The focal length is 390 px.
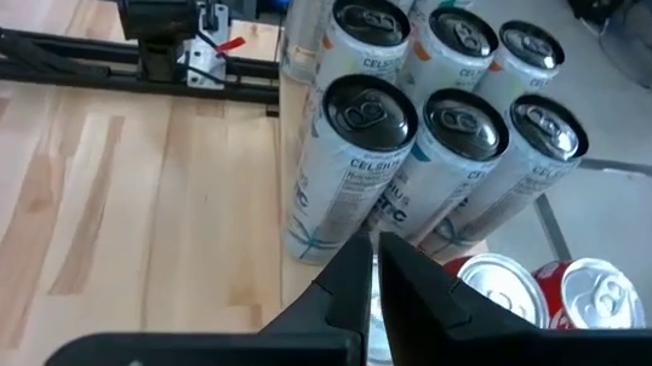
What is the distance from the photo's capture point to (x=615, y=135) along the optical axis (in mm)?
2179

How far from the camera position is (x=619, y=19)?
2.964m

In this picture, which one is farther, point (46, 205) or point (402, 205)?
point (46, 205)

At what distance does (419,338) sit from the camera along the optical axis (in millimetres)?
68

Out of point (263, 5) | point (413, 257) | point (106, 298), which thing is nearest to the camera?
point (413, 257)

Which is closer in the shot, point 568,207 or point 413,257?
point 413,257

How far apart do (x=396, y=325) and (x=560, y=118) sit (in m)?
0.220

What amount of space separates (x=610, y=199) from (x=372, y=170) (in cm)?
217.4

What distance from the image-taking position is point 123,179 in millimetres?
484

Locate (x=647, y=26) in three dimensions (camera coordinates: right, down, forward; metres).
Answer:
(2.386, -1.162, 2.782)

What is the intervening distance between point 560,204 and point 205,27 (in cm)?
177.1

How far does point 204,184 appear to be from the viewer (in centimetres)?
50.5

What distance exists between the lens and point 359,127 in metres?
0.204

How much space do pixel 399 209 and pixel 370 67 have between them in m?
0.095

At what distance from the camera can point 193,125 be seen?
55.0 cm

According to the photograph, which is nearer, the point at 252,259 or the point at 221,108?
the point at 252,259

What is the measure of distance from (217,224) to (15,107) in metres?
0.295

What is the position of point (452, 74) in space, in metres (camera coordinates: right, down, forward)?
(0.089, -0.076, 0.272)

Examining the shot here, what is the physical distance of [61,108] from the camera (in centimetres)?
51.7

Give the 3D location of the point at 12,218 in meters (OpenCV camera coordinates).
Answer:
(-0.333, 0.038, 0.432)

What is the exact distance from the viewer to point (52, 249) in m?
0.424

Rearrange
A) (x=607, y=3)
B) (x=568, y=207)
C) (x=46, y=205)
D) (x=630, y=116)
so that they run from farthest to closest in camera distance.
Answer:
(x=607, y=3) → (x=630, y=116) → (x=568, y=207) → (x=46, y=205)

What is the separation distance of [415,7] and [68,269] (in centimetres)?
43.8
